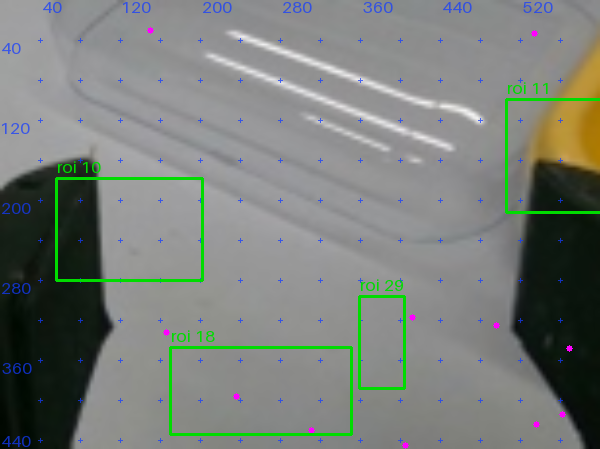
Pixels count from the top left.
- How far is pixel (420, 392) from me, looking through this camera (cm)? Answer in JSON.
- {"answer_cm": 16.6}
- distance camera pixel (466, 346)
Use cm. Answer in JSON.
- {"answer_cm": 17.2}
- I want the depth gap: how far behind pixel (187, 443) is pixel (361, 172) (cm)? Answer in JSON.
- {"answer_cm": 3.9}
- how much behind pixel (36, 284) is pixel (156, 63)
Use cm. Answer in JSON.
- {"answer_cm": 15.4}
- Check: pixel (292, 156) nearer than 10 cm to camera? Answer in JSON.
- {"answer": false}
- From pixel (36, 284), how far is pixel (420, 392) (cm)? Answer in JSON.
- {"answer_cm": 10.5}
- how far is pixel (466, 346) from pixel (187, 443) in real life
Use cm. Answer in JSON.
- {"answer_cm": 5.8}
